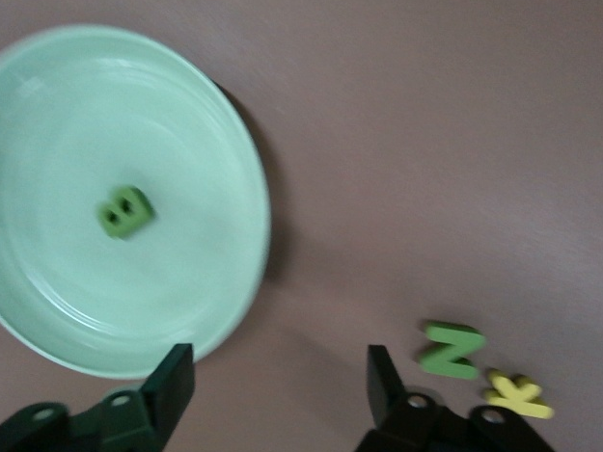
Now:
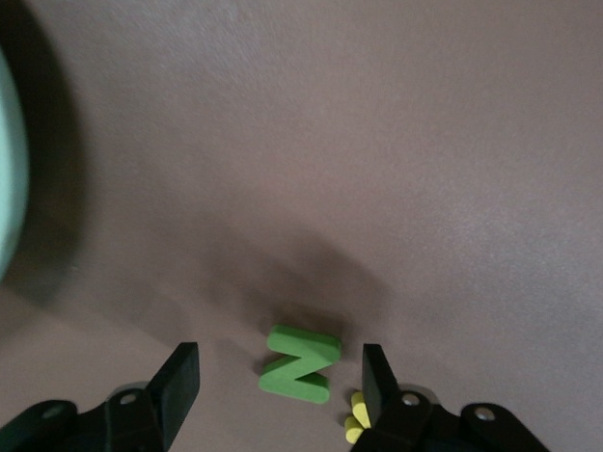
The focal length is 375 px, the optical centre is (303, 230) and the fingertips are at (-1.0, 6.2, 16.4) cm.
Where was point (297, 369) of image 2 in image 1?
[450, 353]
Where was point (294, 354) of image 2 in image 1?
[449, 341]
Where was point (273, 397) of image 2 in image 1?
[433, 376]
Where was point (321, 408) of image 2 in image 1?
[468, 383]
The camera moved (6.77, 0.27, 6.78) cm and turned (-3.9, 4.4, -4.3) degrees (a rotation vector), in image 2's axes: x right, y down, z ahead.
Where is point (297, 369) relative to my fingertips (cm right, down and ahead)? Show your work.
In image 1: (450, 353)
Lens distortion: small
Without the rotation = (450, 353) rotated by (3.9, -4.4, 4.3) degrees = (407, 332)
Shift in x = 407 - 297 = 110 px
Pixels from centre = 407 - 303 = 104 px
Depth = (focal length * move right - pixels from centre * move ahead) / shift = (375 * 6.77 - 104 * 6.78) / 110 = (2538.75 - 705.12) / 110 = 1833.63 / 110 = 16.7 cm
Right of the camera = (x - centre x) * depth / focal length = (297 - 303) * 16.7 / 375 = -0.3 cm
Down from the camera = (y - centre y) * depth / focal length = (369 - 230) * 16.7 / 375 = 6.2 cm
Offset = (right, down, depth) - fingertips = (-0.3, 6.2, 16.7) - (-1.0, 6.2, 16.4) = (0.7, 0.0, 0.3) cm
Between the fingers? yes
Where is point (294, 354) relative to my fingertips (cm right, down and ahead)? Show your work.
In image 1: (449, 341)
Lens distortion: small
Without the rotation = (449, 341) rotated by (3.9, -4.4, 4.3) degrees = (407, 320)
Shift in x = 407 - 294 = 113 px
Pixels from centre = 407 - 303 = 104 px
Depth = (focal length * move right - pixels from centre * move ahead) / shift = (375 * 6.77 - 104 * 6.78) / 113 = (2538.75 - 705.12) / 113 = 1833.63 / 113 = 16.2 cm
Right of the camera = (x - centre x) * depth / focal length = (294 - 303) * 16.2 / 375 = -0.4 cm
Down from the camera = (y - centre y) * depth / focal length = (354 - 230) * 16.2 / 375 = 5.4 cm
Offset = (right, down, depth) - fingertips = (-0.4, 5.4, 16.2) - (-1.0, 6.2, 16.4) = (0.6, -0.8, -0.2) cm
Between the fingers? yes
